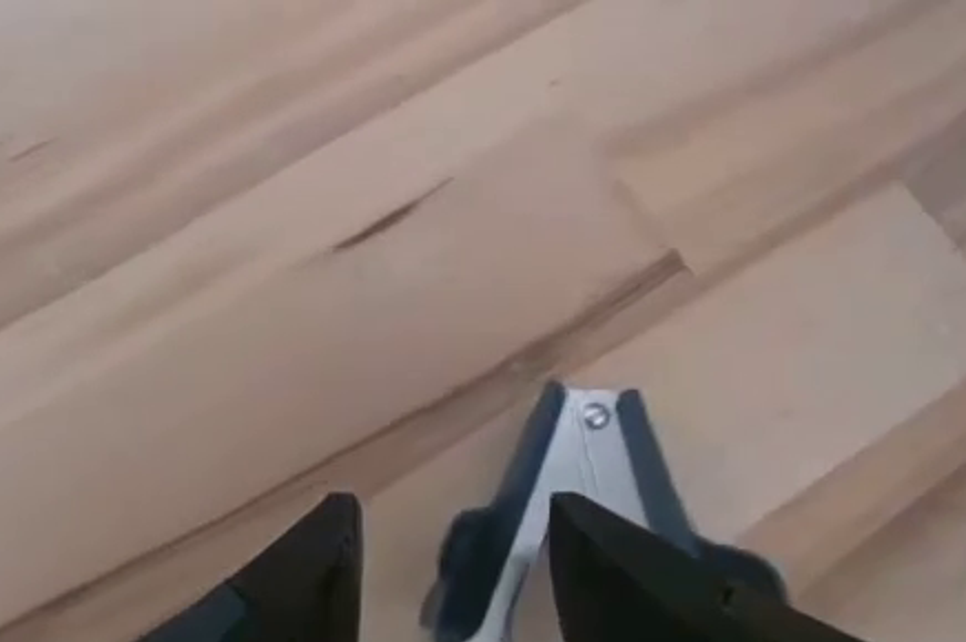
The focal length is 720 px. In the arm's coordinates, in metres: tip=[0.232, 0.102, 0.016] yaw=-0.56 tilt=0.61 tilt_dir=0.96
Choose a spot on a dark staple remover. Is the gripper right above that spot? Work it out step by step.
Dark staple remover: at (570, 521)
Spot straight below the gripper: (450, 540)
Offset right in the picture ≈ 0.012 m
Offset up in the picture ≈ 0.000 m
Picture right, in the arm's axes = (cos(yaw), sin(yaw)) = (cos(-0.56), sin(-0.56)) = (0.847, -0.531)
Picture up, in the arm's axes = (-sin(yaw), cos(yaw)) = (0.531, 0.847)
Move = offset right · picture right + offset up · picture up = 0.012 · (0.847, -0.531) + 0.000 · (0.531, 0.847) = (0.010, -0.006) m
New position = tip + move = (0.232, 0.102) + (0.010, -0.006) = (0.242, 0.096) m
Distance to move = √(0.010² + (-0.006)²) = 0.012 m
Lined up (within 0.02 m)? 0.012 < 0.02, so yes
